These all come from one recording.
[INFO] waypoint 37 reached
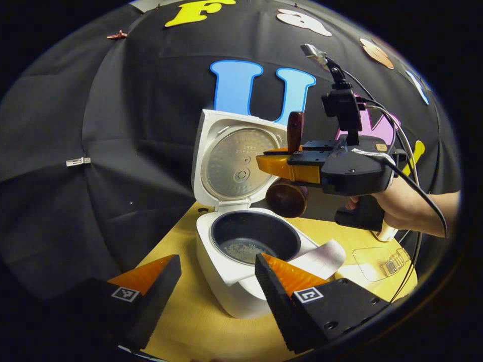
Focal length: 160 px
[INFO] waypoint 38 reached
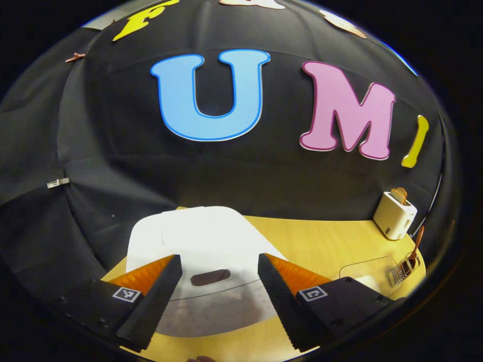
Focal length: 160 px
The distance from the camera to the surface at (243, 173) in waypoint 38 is 497 mm.
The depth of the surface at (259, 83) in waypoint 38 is 335 mm.
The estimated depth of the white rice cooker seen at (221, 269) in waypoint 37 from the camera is 217 mm.
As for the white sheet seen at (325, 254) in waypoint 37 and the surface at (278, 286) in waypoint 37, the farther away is the white sheet seen at (325, 254) in waypoint 37.
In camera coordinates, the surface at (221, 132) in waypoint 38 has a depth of 409 mm.
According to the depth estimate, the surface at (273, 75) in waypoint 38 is 321 mm from the camera.
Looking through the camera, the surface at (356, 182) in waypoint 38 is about 468 mm away.
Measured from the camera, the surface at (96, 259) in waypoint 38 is 416 mm away.
